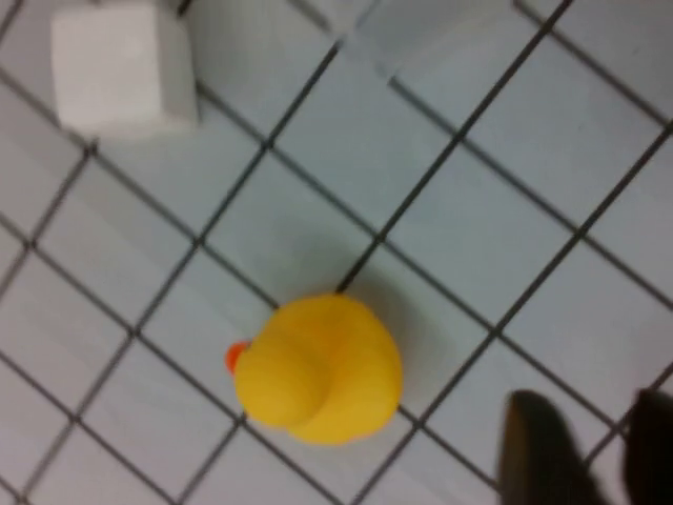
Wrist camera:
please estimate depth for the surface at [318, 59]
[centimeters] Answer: Approx. 23.2 cm
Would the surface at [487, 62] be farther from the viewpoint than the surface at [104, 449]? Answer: Nope
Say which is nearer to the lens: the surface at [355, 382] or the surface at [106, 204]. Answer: The surface at [355, 382]
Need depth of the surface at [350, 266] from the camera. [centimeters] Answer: Approx. 23.5 cm
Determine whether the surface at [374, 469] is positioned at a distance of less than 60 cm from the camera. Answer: Yep
